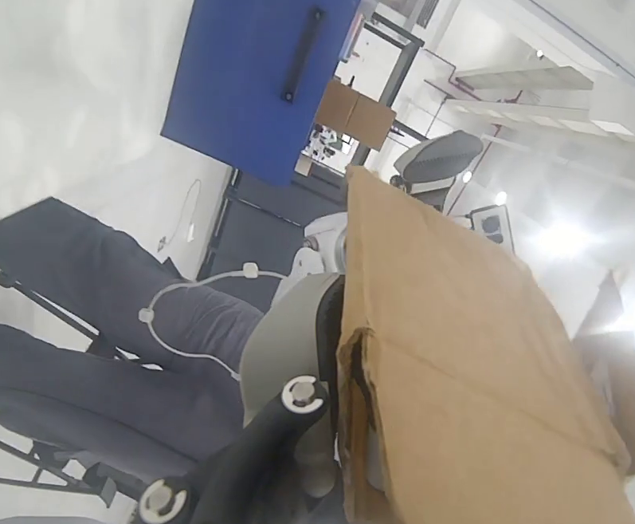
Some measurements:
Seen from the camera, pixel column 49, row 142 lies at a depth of 345 mm.
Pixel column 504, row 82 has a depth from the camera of 6836 mm.
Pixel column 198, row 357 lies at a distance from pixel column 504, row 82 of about 7768 mm.
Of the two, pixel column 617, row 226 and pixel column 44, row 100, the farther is pixel column 617, row 226.
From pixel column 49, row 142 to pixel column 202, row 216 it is 4430 mm.
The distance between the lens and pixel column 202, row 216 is 4618 mm.
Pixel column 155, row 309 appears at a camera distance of 825 mm.
